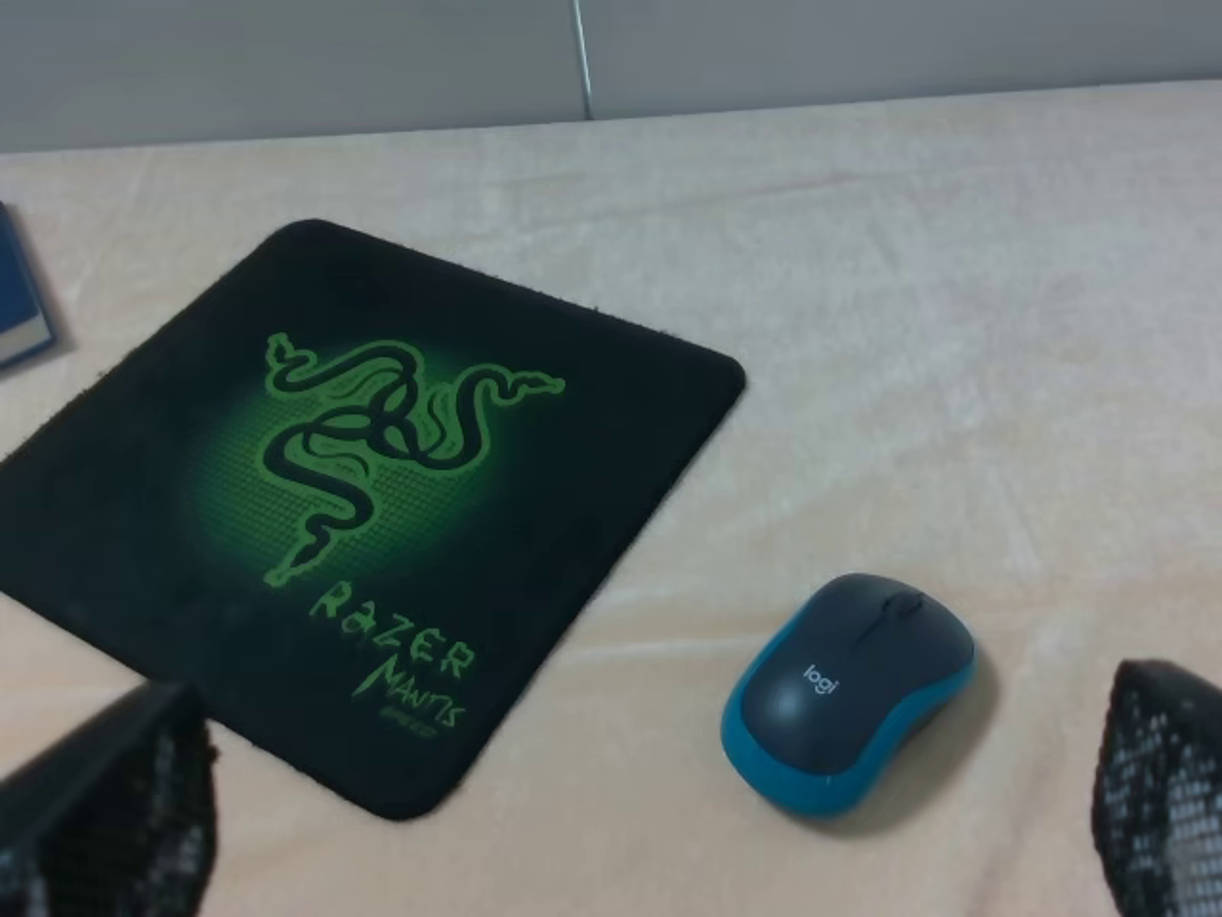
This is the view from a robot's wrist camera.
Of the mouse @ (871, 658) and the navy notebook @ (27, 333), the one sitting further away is the navy notebook.
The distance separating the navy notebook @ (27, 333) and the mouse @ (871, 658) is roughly 0.457 m.
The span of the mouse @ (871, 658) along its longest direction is 0.091 m.
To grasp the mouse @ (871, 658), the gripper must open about 0.052 m.
